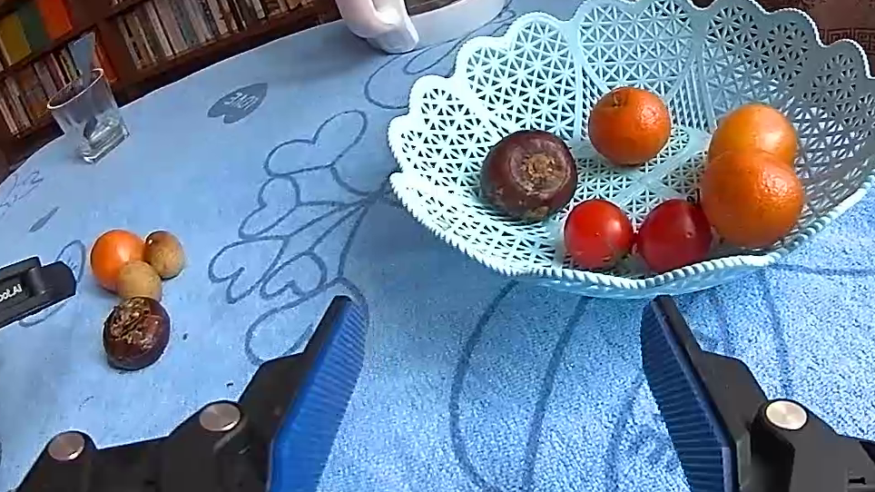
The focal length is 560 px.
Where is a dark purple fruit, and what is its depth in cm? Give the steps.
Location: (531, 175)
Endpoints: (484, 165), (575, 184)
Span in the image = √((575 - 484)² + (184 - 165)²) = 93 px
Physical span ≈ 4.1 cm
Distance from the camera = focal length × physical span / span in the image = 560 × 4.1 / 93 = 24.7 cm
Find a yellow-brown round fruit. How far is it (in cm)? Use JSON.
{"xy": [163, 250], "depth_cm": 27.2}
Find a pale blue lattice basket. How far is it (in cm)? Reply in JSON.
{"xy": [722, 56], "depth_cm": 28.7}
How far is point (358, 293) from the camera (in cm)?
23.9
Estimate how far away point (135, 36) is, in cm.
161.9
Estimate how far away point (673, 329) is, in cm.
9.8
